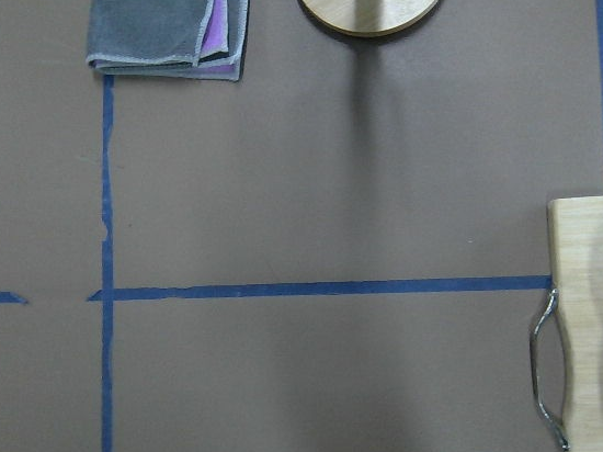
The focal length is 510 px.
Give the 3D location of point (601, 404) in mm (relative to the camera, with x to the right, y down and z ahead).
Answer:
(209, 125, 345)

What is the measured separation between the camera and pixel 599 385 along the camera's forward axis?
34.6 centimetres

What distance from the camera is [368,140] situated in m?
0.40

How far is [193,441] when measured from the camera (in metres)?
0.41

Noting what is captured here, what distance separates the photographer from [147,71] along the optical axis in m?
0.43

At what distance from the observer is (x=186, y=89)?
0.43 meters

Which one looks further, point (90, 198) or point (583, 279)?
point (90, 198)

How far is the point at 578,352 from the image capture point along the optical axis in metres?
0.35

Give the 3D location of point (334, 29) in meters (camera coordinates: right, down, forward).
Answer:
(0.027, -0.157, 0.405)

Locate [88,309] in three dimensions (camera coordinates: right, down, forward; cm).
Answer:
(-18.0, 7.1, 43.3)

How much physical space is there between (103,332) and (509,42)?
40.2 centimetres

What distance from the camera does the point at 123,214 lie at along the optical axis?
43.3cm

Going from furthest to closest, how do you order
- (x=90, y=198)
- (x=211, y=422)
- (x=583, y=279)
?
1. (x=90, y=198)
2. (x=211, y=422)
3. (x=583, y=279)

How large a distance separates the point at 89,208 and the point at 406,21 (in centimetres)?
30.2

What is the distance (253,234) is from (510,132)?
215 mm

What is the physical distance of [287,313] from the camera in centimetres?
40.3

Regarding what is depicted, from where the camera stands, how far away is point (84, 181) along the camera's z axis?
17.38 inches

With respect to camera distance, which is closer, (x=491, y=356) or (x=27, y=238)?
(x=491, y=356)

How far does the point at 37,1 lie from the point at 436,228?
1.318 feet

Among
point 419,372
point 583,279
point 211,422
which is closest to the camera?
point 583,279

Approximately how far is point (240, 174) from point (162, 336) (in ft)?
0.48

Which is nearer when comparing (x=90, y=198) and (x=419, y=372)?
(x=419, y=372)

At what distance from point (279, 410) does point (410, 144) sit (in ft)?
0.77
